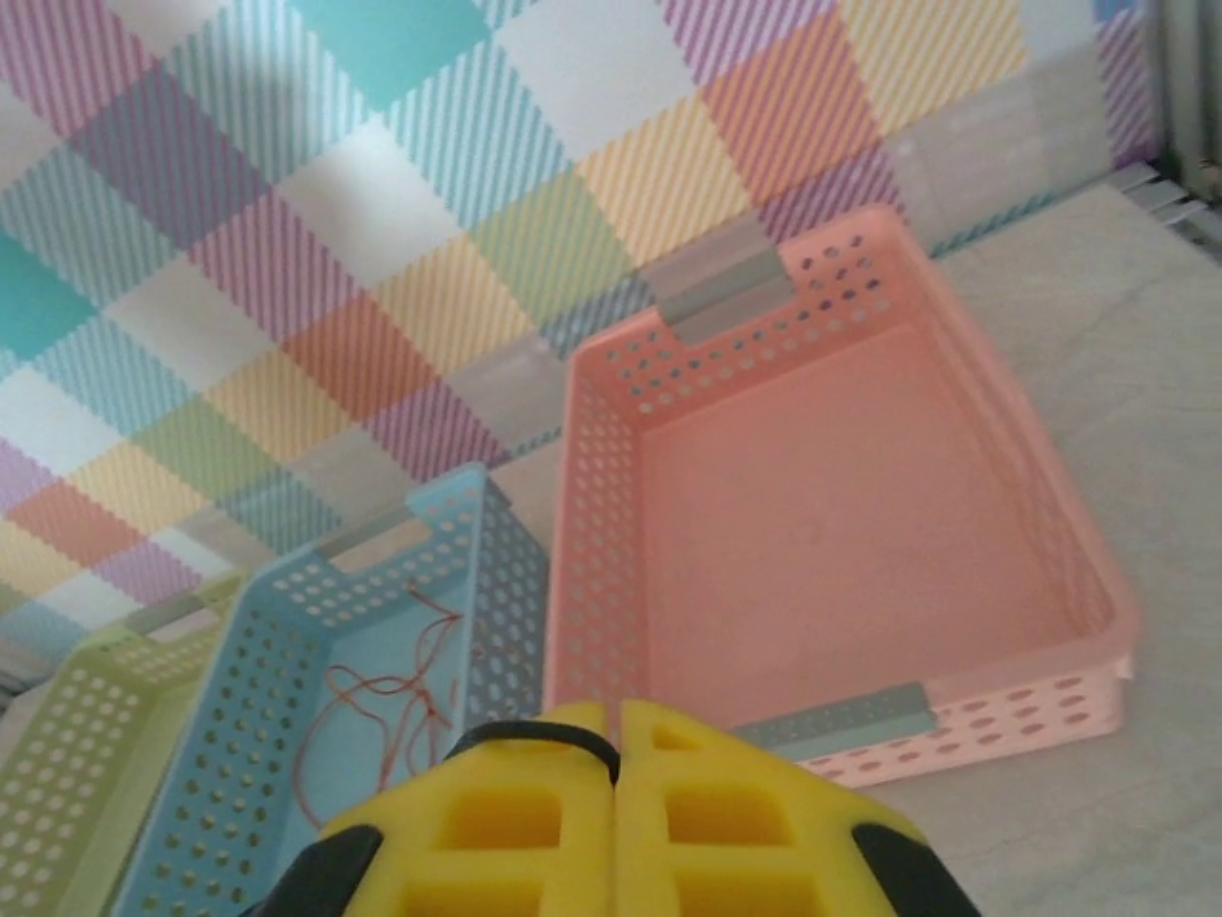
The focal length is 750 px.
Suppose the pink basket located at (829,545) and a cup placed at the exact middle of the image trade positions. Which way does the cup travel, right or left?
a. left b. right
b
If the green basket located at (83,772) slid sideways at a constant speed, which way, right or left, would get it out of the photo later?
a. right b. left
a
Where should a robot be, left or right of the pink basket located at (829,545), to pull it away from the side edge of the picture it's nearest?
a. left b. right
a
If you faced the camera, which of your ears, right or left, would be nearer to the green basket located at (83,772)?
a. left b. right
b
